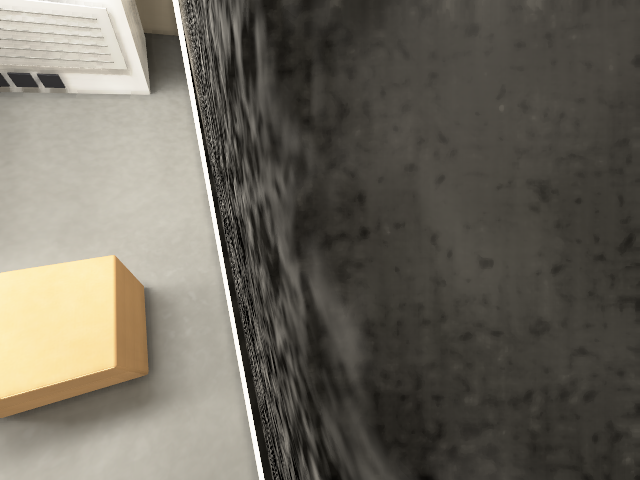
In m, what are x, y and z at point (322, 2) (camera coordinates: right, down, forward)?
(0.001, -0.087, 0.099)

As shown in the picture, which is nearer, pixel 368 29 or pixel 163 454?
pixel 368 29

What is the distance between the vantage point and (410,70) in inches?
2.60

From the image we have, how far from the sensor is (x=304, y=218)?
161 millimetres

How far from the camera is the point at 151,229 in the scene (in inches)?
56.60

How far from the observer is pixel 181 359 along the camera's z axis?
1192mm

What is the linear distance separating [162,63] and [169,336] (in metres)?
2.043

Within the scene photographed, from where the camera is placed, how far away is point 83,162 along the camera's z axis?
5.014 ft

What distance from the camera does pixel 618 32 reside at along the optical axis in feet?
0.111

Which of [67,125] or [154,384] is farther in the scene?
[67,125]

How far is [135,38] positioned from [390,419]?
7.737 feet

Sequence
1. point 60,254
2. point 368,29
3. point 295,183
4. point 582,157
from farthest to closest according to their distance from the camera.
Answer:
point 60,254, point 295,183, point 368,29, point 582,157

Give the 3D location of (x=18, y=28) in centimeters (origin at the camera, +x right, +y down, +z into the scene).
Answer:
(-154.7, -108.5, 139.7)

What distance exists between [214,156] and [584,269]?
46.76 inches

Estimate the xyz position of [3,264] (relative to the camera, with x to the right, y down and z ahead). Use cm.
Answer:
(-139.8, 10.8, 120.3)

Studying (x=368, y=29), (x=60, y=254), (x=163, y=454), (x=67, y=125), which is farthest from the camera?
(x=67, y=125)

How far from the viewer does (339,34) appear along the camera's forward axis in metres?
0.092

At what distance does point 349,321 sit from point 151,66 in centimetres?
265.1

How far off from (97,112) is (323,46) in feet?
7.404

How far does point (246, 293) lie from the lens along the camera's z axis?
27.92 inches

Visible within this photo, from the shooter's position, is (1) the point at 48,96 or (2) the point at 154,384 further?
(1) the point at 48,96

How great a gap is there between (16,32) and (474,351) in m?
2.364

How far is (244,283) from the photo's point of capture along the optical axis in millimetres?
716
